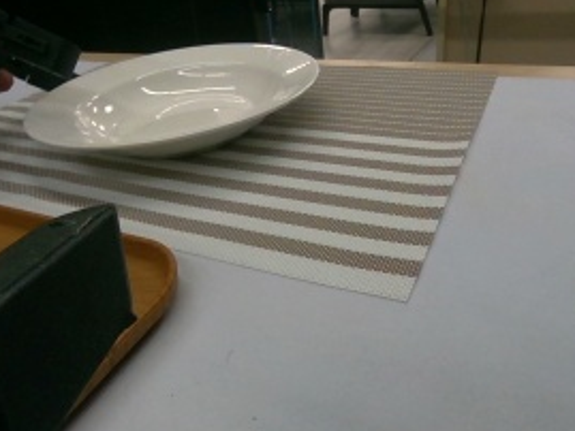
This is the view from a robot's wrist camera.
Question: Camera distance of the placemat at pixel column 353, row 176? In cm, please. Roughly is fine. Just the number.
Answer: 28

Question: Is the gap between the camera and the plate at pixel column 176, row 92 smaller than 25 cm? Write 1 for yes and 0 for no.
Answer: 0

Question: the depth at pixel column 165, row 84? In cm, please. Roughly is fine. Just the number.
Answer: 42

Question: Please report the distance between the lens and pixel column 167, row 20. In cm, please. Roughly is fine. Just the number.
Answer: 136

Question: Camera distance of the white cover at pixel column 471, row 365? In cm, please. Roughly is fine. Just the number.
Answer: 16

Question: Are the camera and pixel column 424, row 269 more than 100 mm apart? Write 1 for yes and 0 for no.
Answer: 1

